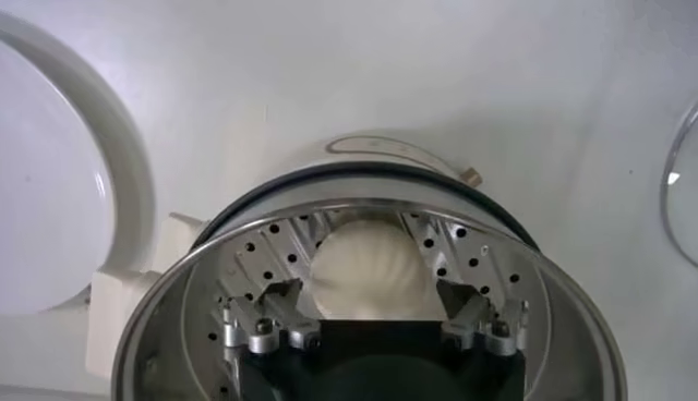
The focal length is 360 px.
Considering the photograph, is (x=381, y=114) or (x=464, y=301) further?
(x=381, y=114)

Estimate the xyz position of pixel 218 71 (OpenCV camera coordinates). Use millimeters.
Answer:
(-130, -126, 343)

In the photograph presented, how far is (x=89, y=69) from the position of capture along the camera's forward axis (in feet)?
1.12

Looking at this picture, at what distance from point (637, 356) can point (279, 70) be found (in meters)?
0.58

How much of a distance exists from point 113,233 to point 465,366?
0.38m

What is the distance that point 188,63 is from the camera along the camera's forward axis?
34.0 centimetres

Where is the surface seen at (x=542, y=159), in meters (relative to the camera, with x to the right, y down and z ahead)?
(0.201, -0.045, 0.378)

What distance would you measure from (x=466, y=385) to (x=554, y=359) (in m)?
0.18

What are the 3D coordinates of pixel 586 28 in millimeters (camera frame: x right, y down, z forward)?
(219, -163, 333)

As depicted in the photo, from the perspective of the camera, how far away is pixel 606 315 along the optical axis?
45.0cm

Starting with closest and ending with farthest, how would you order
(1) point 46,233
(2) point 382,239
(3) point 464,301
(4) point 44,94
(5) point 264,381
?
(5) point 264,381 < (3) point 464,301 < (2) point 382,239 < (4) point 44,94 < (1) point 46,233

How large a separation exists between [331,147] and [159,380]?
0.24 m

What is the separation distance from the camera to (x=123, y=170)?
1.238 ft

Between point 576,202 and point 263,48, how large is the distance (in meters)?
0.37

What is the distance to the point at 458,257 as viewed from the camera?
0.25m

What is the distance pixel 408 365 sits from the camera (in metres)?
0.13

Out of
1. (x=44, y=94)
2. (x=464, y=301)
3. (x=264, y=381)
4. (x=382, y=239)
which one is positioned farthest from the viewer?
(x=44, y=94)

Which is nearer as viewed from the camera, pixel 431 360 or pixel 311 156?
pixel 431 360

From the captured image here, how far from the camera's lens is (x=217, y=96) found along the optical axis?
351 mm

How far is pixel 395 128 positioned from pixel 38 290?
447 mm

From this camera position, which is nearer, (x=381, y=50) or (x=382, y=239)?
(x=382, y=239)

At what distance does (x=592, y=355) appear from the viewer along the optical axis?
8.03 inches

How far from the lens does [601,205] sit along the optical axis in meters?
0.40
